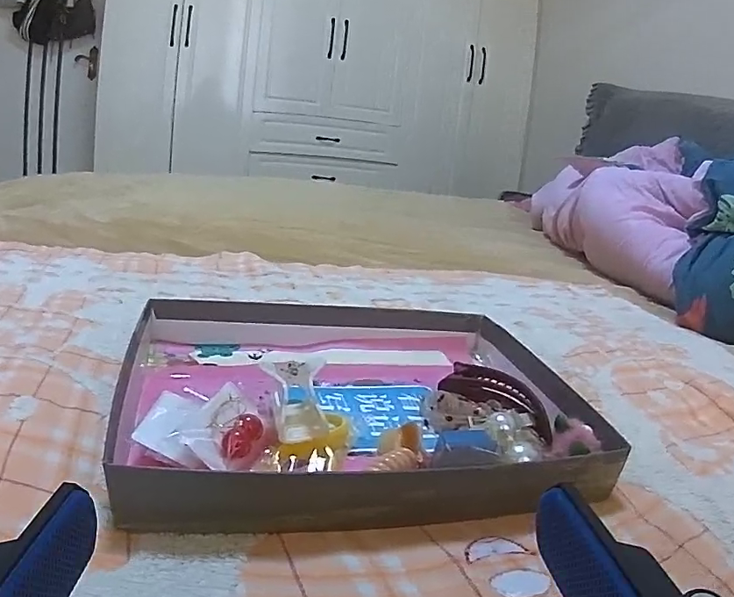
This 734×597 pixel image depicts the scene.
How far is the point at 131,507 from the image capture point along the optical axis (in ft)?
0.717

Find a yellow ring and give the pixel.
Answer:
(332, 435)

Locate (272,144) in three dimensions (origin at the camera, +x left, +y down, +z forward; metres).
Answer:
(0.469, -0.790, 2.655)

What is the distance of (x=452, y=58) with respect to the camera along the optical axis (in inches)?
108.68

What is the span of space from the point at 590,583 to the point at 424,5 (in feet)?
9.983

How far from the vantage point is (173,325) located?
420 mm

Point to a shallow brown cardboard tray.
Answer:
[359, 508]

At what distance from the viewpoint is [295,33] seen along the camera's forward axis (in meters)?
2.504

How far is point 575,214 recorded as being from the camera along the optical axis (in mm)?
1111

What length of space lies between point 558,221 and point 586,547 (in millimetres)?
1243

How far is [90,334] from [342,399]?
220mm

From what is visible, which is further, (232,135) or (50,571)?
(232,135)

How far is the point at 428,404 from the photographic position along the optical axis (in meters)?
0.376

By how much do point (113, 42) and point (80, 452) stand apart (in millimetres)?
2632

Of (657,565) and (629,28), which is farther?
(629,28)

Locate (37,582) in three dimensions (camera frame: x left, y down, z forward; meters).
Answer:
(0.054, 0.047, 0.068)

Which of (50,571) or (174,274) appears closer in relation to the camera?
(50,571)

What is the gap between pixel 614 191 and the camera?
100.4 centimetres

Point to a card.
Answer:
(173, 428)

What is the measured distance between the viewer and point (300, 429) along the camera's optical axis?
301 millimetres
